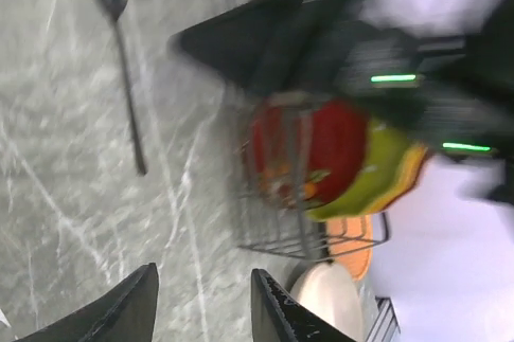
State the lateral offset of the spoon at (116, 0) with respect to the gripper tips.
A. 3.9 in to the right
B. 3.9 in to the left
B.
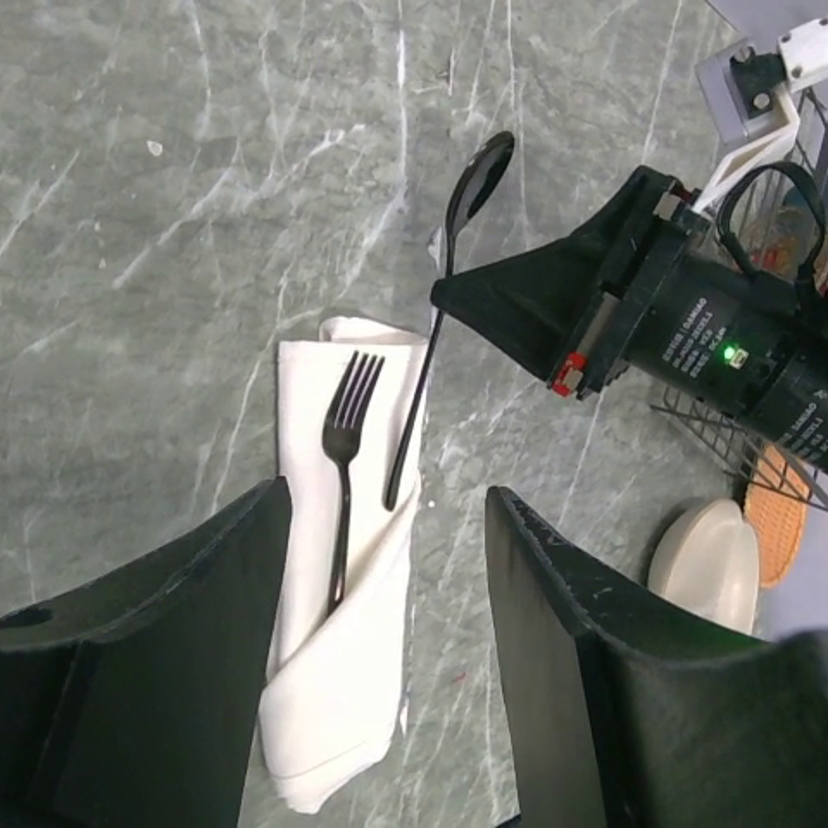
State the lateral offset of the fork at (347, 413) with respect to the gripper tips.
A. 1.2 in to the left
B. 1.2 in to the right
A.
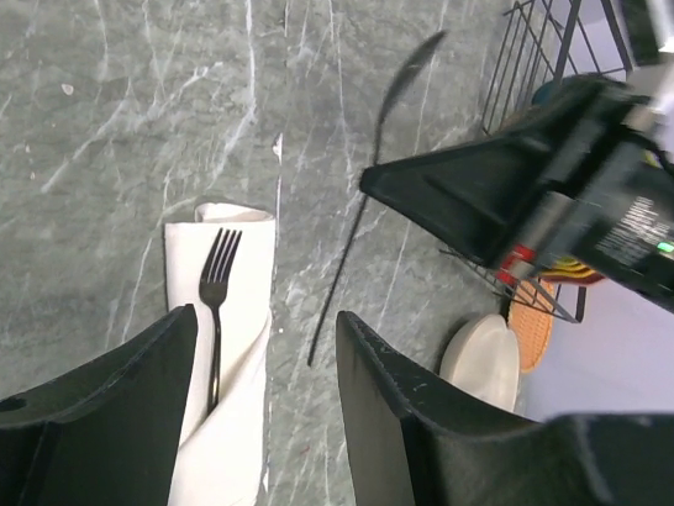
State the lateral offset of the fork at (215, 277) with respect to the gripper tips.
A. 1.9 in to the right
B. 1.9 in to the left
B.
